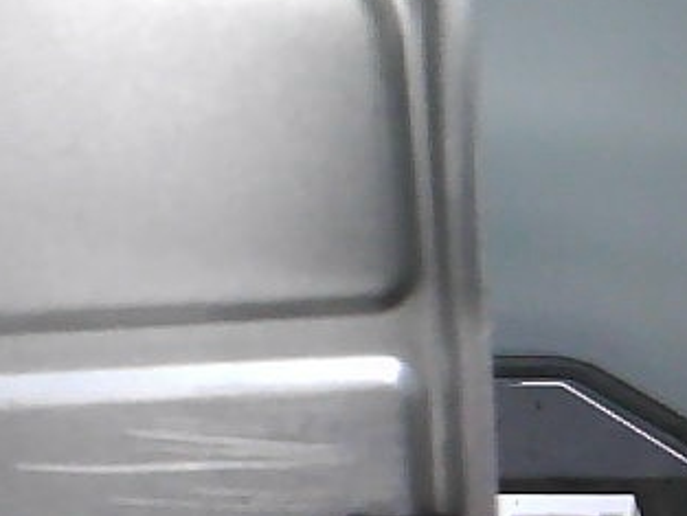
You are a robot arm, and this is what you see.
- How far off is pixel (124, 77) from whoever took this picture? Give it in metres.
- Close to 0.123m.
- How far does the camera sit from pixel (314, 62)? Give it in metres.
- Maybe 0.119m.
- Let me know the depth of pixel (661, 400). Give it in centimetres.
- It's 95.1cm away.
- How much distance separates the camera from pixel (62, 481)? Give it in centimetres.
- The camera is 11.7cm from pixel (62, 481).
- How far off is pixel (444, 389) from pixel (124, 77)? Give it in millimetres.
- Somewhere around 49mm.
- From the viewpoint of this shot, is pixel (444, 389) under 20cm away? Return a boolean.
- True
